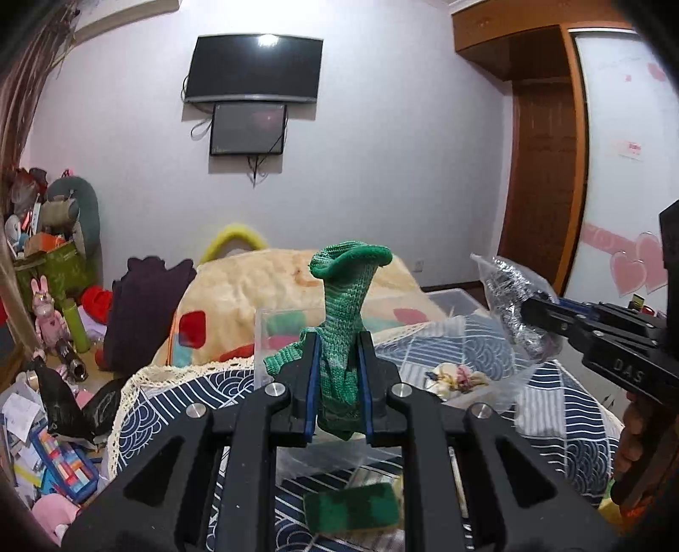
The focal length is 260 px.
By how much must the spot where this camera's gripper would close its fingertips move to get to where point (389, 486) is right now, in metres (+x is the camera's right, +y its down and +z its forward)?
(0.034, 0.113, 0.005)

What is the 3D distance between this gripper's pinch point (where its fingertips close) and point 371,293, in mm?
606

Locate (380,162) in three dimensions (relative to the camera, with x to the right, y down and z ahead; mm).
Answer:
(250, -708, 1527)

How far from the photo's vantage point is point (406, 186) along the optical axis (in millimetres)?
1650

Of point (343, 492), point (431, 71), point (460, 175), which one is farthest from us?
point (460, 175)

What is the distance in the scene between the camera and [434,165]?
1656 millimetres

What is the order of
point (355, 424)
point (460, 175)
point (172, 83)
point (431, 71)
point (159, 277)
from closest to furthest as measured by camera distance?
point (355, 424), point (159, 277), point (172, 83), point (431, 71), point (460, 175)

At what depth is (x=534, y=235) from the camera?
1.682 m

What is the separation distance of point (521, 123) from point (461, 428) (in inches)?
100.72

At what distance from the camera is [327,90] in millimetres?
1249

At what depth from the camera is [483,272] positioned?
0.176 m

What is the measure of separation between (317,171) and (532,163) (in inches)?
69.37

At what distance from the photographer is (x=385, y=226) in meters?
1.710

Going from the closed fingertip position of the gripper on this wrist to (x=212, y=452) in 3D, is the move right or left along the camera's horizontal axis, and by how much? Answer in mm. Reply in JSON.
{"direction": "left", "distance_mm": 39}

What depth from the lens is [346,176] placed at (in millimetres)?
1494

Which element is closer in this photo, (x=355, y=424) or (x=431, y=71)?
(x=355, y=424)

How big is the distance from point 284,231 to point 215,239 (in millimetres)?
406

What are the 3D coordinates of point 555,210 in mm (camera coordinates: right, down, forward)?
(1651, -490, 1449)

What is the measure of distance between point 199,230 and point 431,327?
1.384 metres

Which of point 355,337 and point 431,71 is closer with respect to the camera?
point 355,337

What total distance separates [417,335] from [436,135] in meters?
1.723

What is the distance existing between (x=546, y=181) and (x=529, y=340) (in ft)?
7.096

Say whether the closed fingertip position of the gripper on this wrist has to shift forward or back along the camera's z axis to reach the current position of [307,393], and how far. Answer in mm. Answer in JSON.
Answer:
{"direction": "back", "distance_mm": 48}

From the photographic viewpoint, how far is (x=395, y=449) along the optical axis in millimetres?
167

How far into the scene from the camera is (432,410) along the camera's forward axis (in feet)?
0.227

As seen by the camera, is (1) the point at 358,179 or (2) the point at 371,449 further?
(1) the point at 358,179

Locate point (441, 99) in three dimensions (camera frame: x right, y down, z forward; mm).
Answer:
(731, -1270, 1478)
